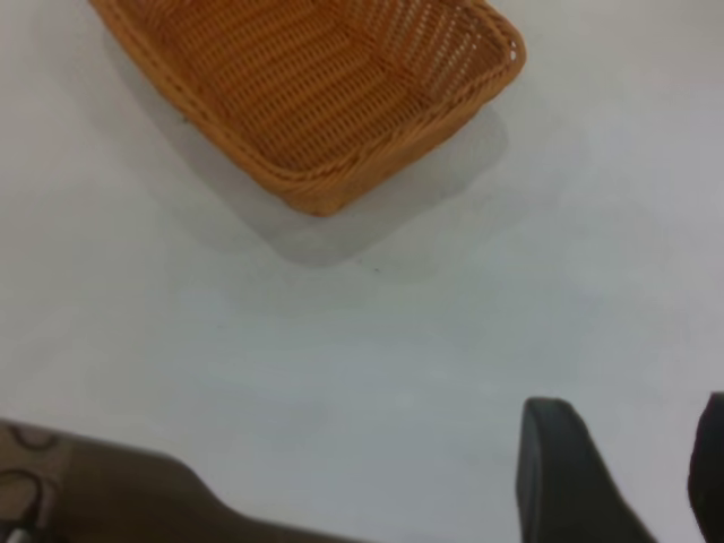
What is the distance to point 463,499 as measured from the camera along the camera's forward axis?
40.5 cm

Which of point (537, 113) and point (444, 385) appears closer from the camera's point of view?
point (444, 385)

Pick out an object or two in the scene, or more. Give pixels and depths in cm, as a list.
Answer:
- dark floor (103, 492): 143.3 cm

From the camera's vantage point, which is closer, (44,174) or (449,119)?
(449,119)

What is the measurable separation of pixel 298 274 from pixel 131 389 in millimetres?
129

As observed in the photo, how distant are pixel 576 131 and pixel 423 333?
203 millimetres

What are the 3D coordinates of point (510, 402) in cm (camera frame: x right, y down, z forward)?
(9.7, 7.8, 43.0)

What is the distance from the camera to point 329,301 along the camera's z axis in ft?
1.512

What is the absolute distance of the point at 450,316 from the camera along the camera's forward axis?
455mm

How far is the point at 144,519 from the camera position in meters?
1.395

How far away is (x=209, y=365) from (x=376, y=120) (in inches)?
8.59

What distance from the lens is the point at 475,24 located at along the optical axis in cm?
46.8

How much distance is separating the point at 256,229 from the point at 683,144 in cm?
32.1

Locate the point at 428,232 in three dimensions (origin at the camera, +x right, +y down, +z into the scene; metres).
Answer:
(0.051, -0.032, 0.483)

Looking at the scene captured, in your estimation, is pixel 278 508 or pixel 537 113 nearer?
pixel 278 508

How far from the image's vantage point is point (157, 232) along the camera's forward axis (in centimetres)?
48.4

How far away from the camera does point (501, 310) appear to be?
45.7 cm

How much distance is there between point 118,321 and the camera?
0.455 m
